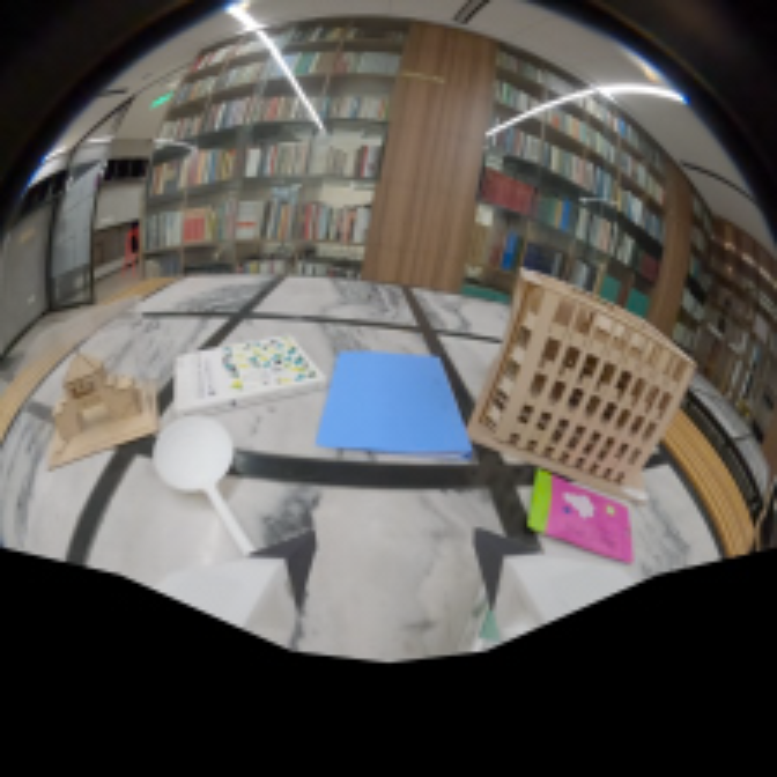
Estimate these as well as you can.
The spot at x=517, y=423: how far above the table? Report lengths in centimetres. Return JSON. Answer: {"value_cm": 5.6}
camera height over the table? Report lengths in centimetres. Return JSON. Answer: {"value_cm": 30.8}
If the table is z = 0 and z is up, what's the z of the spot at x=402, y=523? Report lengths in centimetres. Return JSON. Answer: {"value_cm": 0.0}
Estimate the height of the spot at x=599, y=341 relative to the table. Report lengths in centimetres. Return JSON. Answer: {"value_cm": 22.8}
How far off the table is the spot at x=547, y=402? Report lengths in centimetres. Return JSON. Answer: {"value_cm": 11.1}
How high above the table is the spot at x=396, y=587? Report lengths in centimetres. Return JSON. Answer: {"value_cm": 0.0}
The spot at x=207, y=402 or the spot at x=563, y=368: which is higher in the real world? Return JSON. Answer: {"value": "spot at x=563, y=368"}
